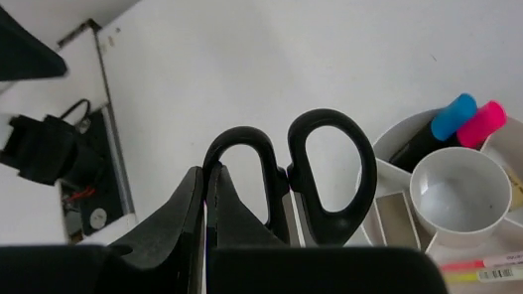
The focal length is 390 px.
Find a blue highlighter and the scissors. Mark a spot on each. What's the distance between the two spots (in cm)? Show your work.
Blue highlighter: at (431, 138), depth ≈ 32.1 cm
Scissors: at (325, 227), depth ≈ 15.0 cm
Gap in the image plane ≈ 13.5 cm
Depth gap = 32.1 - 15.0 = 17.1 cm
Total distance = √(gap in the image plane² + depth gap²) = √(13.5² + 17.1²) = 21.8 cm
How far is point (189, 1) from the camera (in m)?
0.66
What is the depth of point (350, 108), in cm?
45.6
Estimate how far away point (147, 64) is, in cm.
65.3
